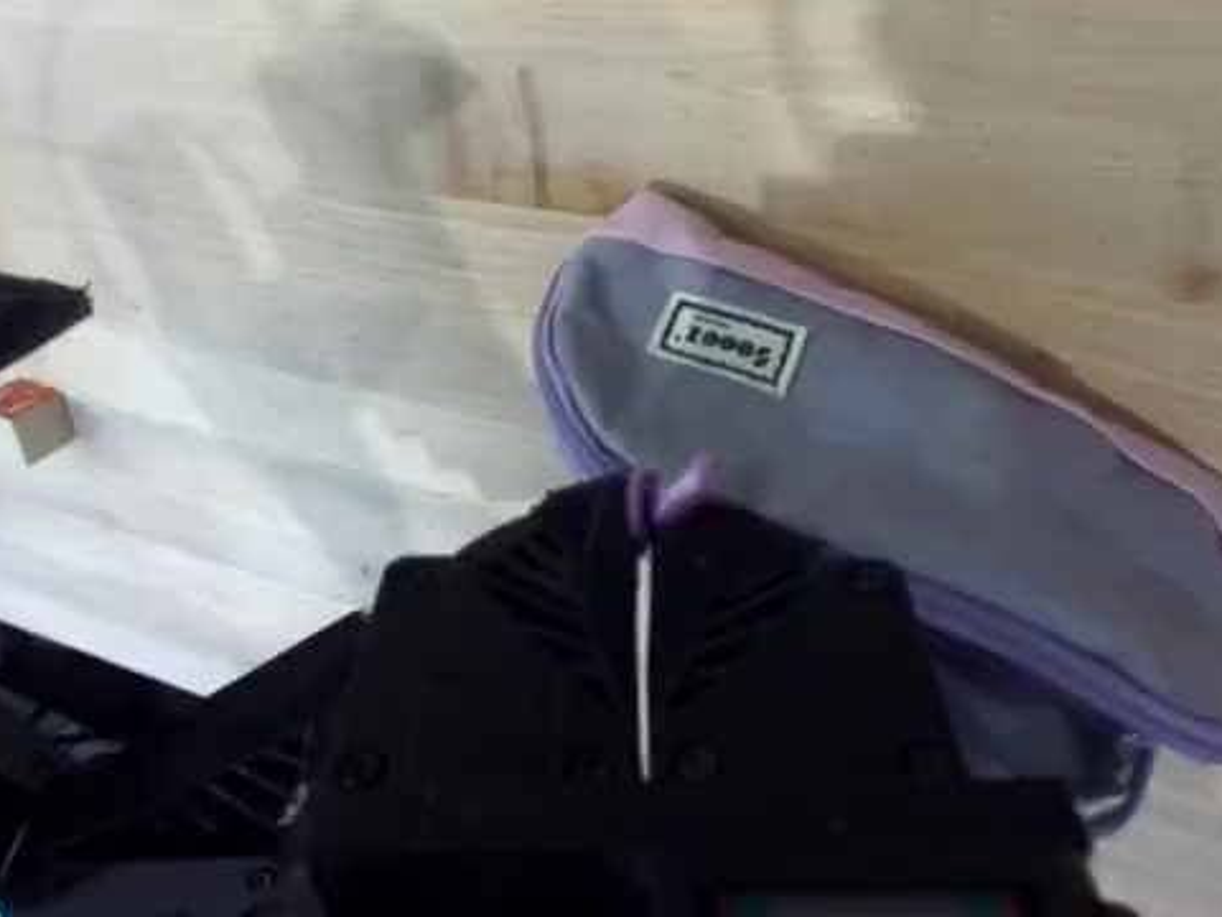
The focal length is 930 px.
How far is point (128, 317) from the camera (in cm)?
43.0
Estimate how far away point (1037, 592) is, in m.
0.22
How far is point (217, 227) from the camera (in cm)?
37.9
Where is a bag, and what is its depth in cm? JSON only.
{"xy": [874, 434], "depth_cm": 23.3}
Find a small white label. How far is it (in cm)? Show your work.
Location: (721, 340)
Opposite edges: (660, 319), (796, 363)
Span in pixels = √((796 - 660)² + (363 - 319)²) = 143 px
Physical span ≈ 4.0 cm
Distance = focal length × physical span / span in pixels = 930 × 4.0 / 143 = 26.0 cm
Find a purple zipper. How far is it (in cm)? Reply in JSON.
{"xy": [955, 612], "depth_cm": 21.7}
